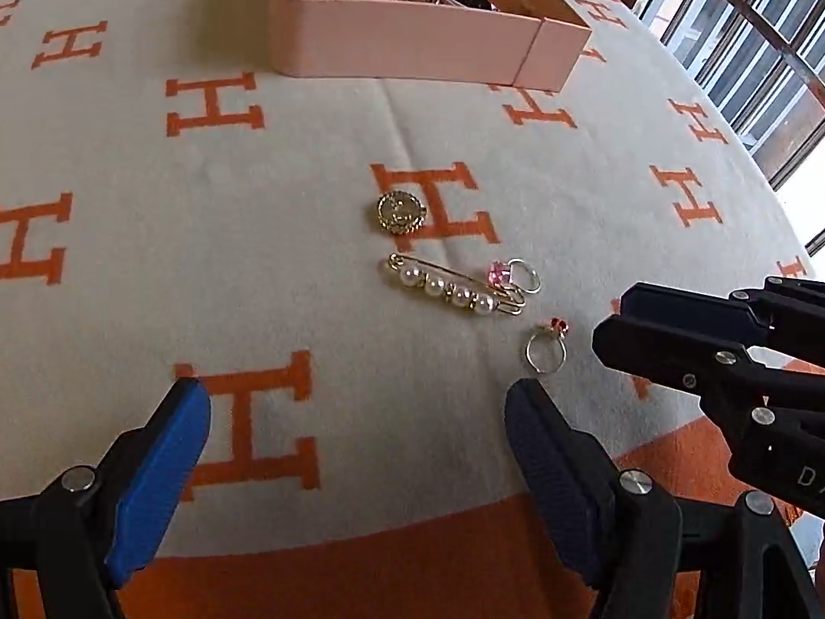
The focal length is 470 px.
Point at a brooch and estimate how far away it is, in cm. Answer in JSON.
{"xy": [401, 212], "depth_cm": 18.4}
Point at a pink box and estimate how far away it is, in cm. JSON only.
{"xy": [401, 44], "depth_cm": 21.7}
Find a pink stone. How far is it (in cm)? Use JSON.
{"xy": [513, 275], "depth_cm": 17.9}
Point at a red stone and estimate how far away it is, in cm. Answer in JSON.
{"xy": [548, 348], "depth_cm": 16.5}
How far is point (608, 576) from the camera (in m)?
0.054
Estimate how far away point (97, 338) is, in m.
0.143
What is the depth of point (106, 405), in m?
0.132
